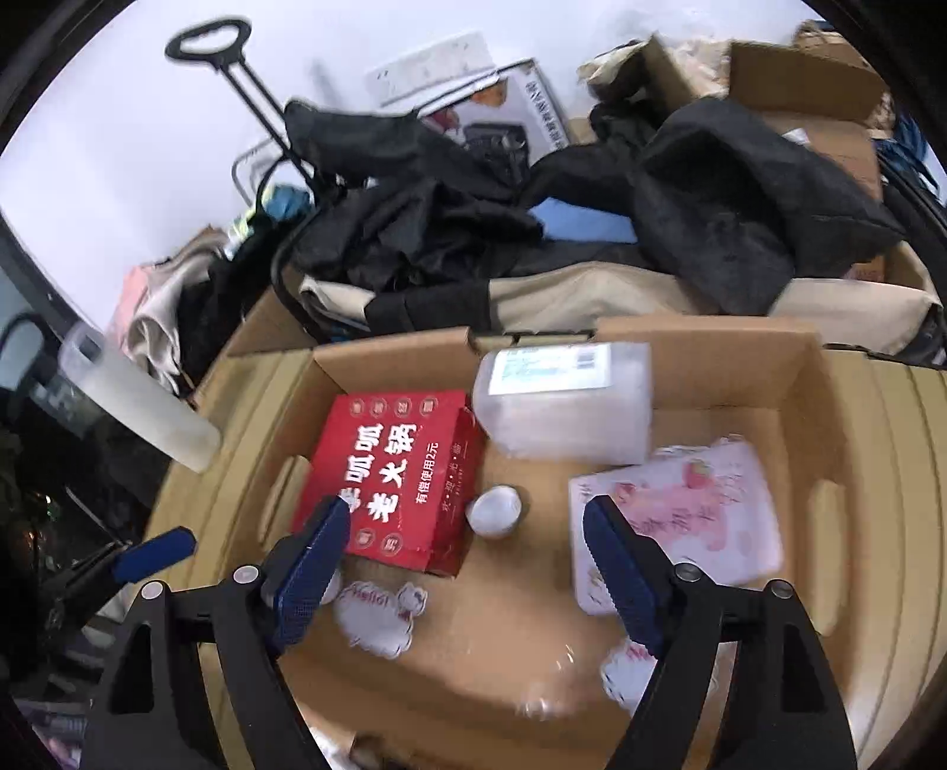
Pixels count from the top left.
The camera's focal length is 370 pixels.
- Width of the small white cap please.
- 3.2 centimeters
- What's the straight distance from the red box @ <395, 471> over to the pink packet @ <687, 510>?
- 15.5 centimeters
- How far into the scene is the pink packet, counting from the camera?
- 14.4 centimeters
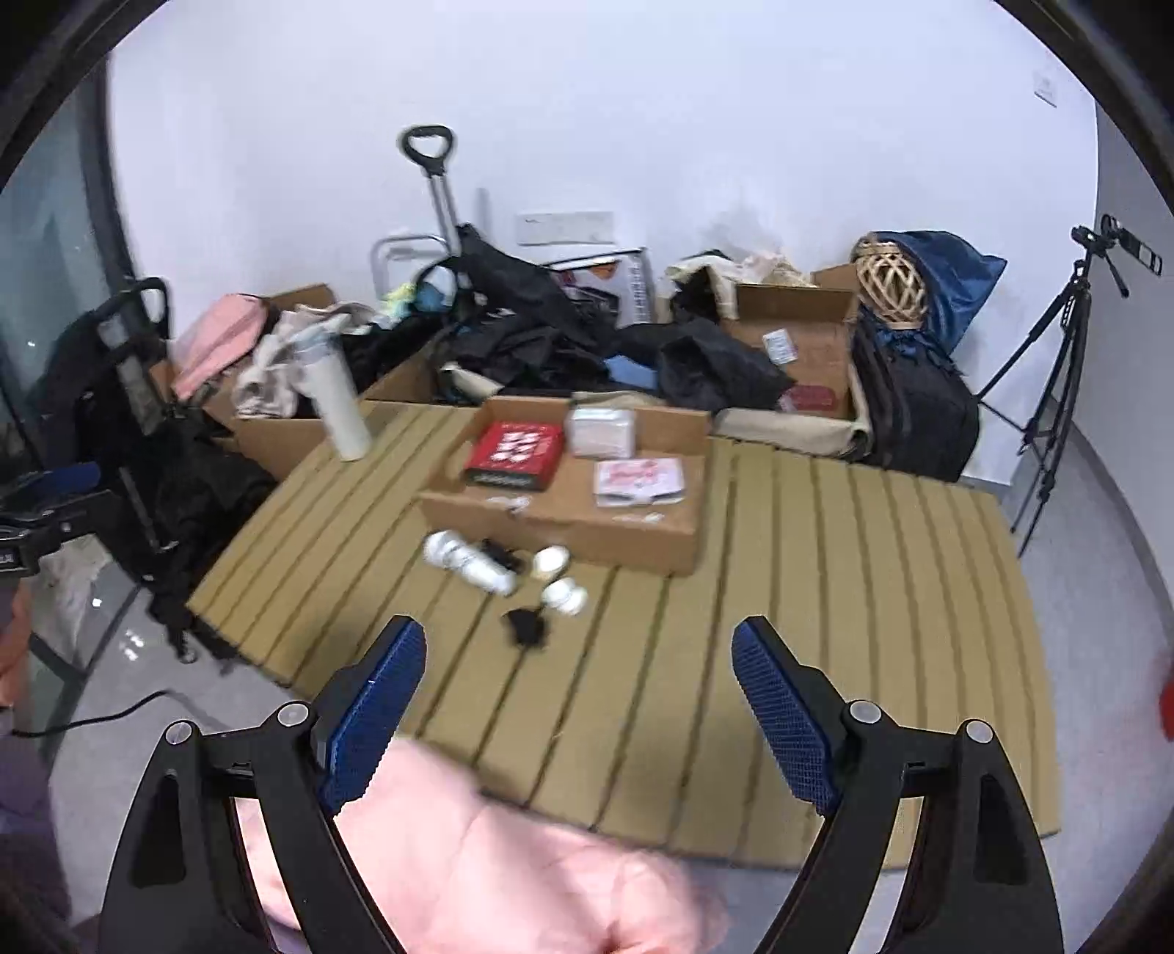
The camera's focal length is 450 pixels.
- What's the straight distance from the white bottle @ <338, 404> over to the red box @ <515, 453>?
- 29.4 centimeters
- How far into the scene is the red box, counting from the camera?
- 57.6 centimeters
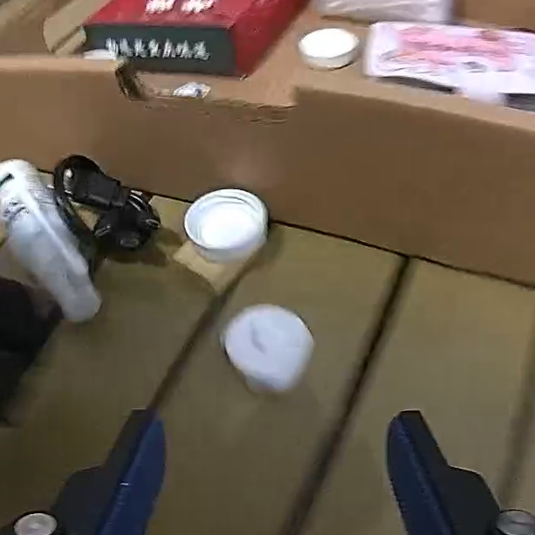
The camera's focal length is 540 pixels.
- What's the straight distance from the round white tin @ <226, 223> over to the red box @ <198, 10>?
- 15.6 centimeters
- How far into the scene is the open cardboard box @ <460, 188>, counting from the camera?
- 16.0 centimeters
